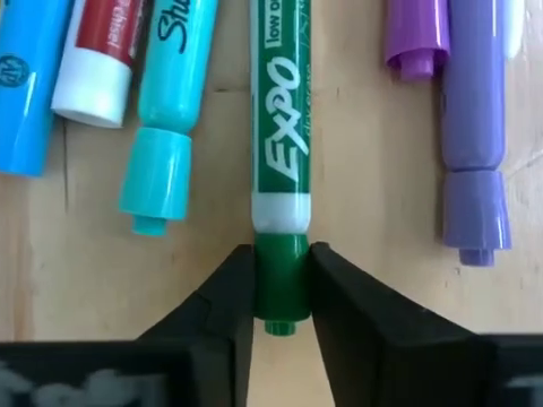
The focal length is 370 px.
Q1. If a spotlight sweeping sideways lit the teal marker at (165, 107) first and then the green marker at (279, 170), which way was it moving, right or left?
A1. right

Q2. Poking the purple marker at (475, 126) so it drifts away from the green marker at (279, 170): right or left side, as the camera sees it?
A2. left

Q3. After applying np.flipud to the image, which would appear higher, the teal marker at (165, 107) or the green marker at (279, 170)?
A3. the green marker

Q4. Looking from the camera, should the label 'the teal marker at (165, 107) is on the right of the purple marker at (475, 126)' be rejected?
A4. yes

Q5. When handing tools across in bottom-to-top image order, which of the green marker at (279, 170) or the teal marker at (165, 107) passes over first?
A5. the green marker

